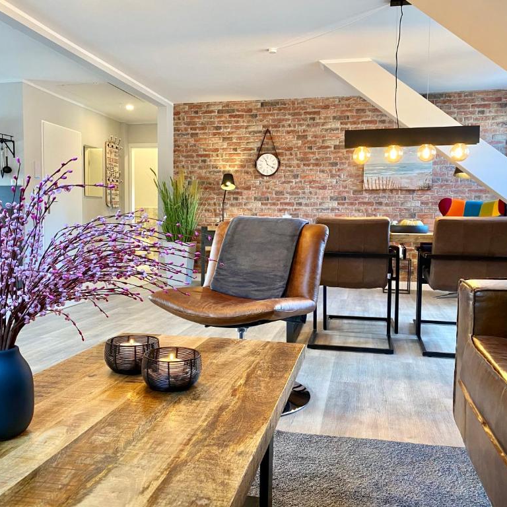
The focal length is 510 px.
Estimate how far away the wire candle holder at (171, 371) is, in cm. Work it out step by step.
Edges: (141, 368), (201, 368)
Actual size ≈ 14.7 cm
Size in the image = 201 − 141 = 60 px
Distance from the camera = focal length × actual size / size in the image = 510 × 14.7 / 60 = 125.0 cm
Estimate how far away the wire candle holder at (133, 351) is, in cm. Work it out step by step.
Edges: (104, 345), (159, 345)
Actual size ≈ 15.0 cm
Size in the image = 159 − 104 = 55 px
Distance from the camera = focal length × actual size / size in the image = 510 × 15.0 / 55 = 139.1 cm
